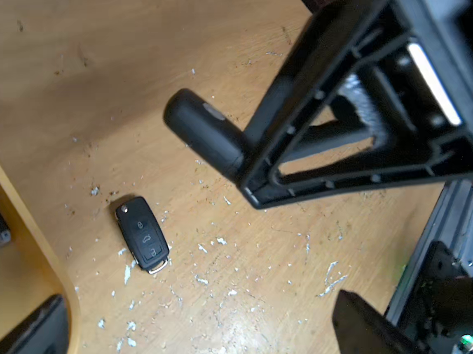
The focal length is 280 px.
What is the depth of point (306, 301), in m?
0.323
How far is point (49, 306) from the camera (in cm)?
9.0
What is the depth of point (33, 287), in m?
0.224
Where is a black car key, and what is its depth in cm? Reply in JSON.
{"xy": [142, 233], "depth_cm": 26.4}
